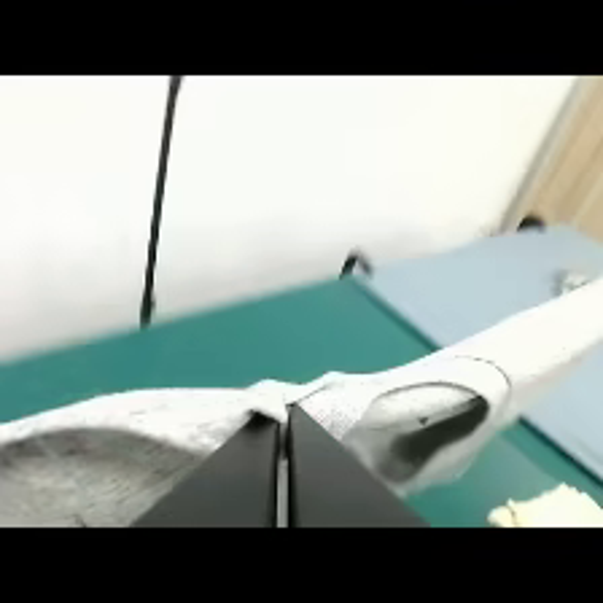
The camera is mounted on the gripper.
### please estimate depth for the spot at (502, 483)
(in cm) Answer in JSON.
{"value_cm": 102.1}

### please estimate depth for the spot at (566, 475)
(in cm) Answer in JSON.
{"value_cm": 107.3}

### please estimate depth for the spot at (598, 413)
(in cm) Answer in JSON.
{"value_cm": 122.2}

